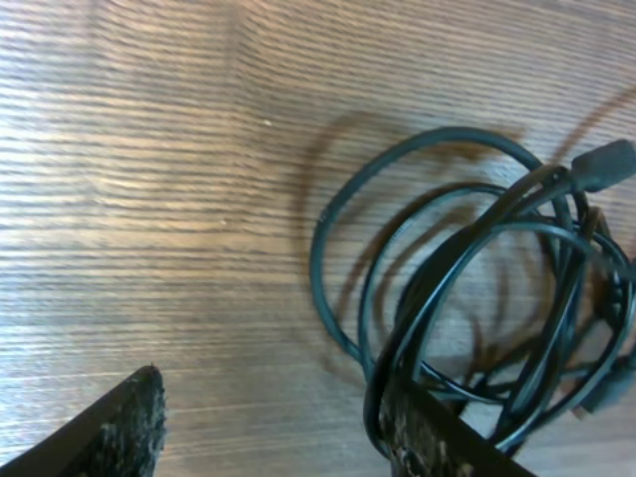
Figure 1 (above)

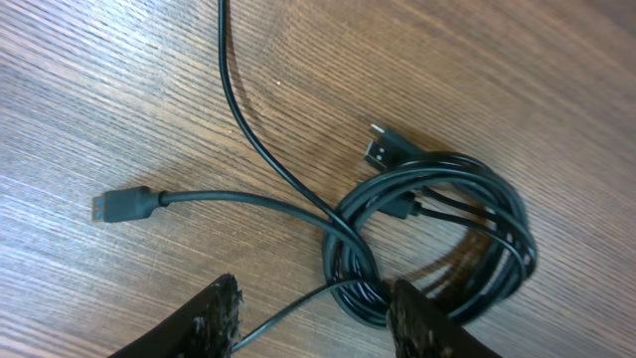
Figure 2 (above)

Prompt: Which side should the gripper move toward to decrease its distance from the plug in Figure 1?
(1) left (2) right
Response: (2) right

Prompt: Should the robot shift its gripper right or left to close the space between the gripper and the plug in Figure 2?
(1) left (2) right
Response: (1) left

